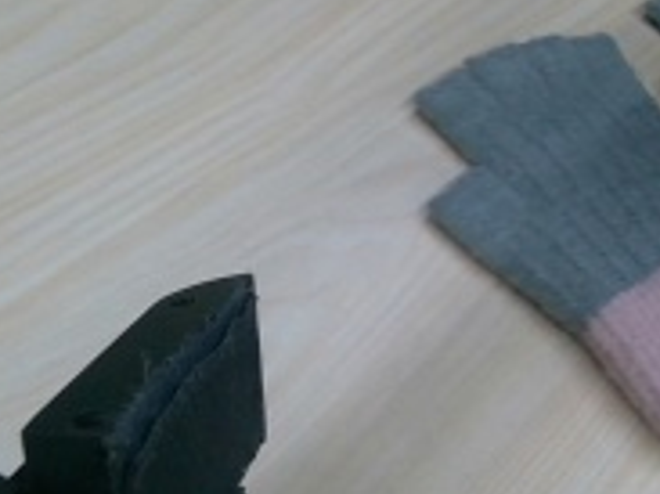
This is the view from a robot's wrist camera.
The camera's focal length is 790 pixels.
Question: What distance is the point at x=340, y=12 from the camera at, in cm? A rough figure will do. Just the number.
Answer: 31

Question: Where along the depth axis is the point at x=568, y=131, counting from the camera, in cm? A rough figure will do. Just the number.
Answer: 27

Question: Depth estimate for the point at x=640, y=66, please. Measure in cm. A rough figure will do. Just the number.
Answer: 31

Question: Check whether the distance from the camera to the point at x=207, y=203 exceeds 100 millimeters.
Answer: Yep

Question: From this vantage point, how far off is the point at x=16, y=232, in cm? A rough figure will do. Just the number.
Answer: 24

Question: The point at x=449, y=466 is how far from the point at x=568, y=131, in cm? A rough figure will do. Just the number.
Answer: 13

